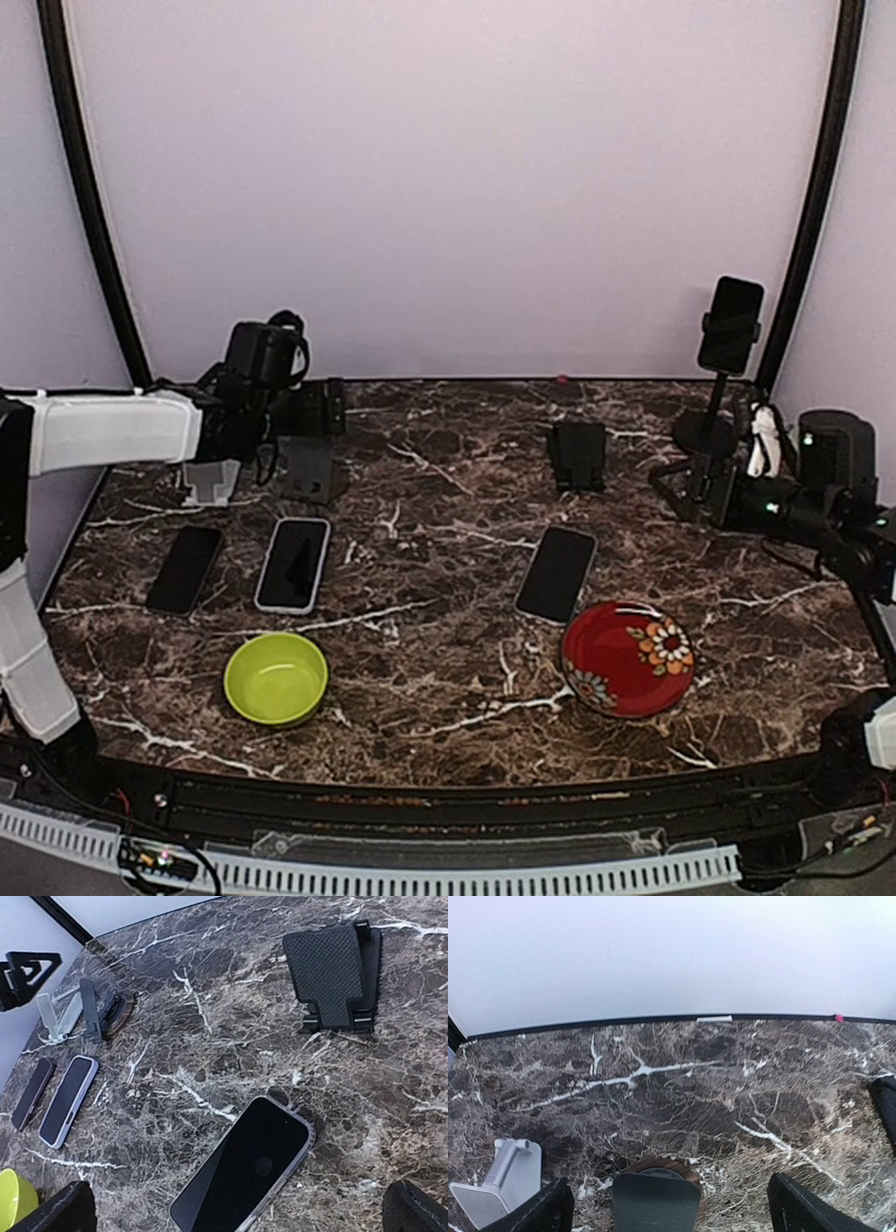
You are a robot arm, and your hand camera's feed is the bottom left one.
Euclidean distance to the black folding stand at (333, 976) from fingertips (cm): 24
